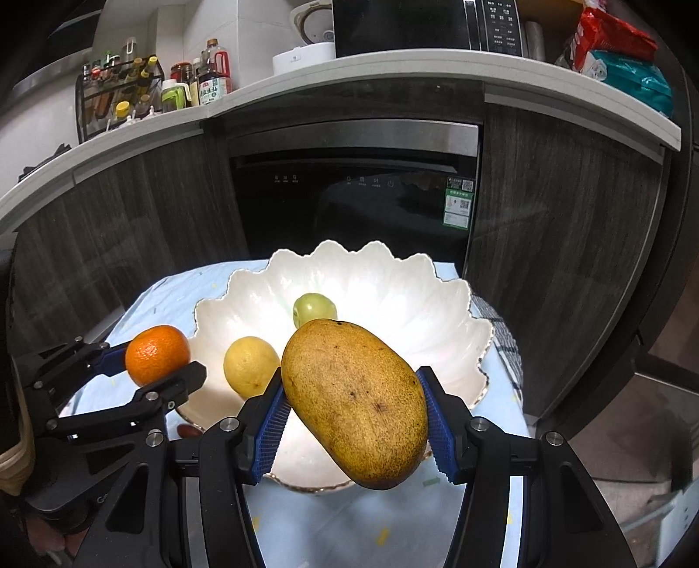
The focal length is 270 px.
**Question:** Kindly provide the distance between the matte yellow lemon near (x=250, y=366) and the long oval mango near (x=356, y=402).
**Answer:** 14.6cm

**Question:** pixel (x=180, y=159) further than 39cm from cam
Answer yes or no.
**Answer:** yes

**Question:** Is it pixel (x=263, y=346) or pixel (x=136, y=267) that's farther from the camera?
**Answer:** pixel (x=136, y=267)

